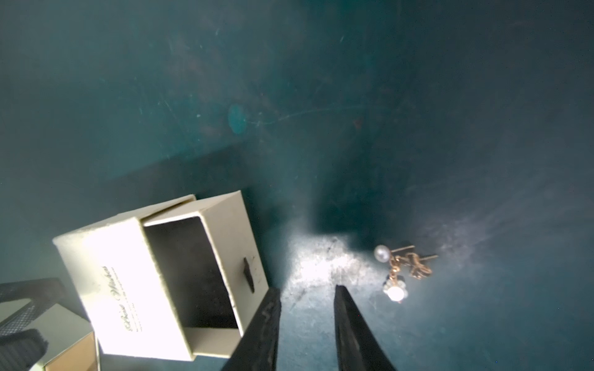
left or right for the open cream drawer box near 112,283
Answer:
Left
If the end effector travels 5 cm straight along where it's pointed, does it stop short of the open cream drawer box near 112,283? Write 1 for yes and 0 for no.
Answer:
0
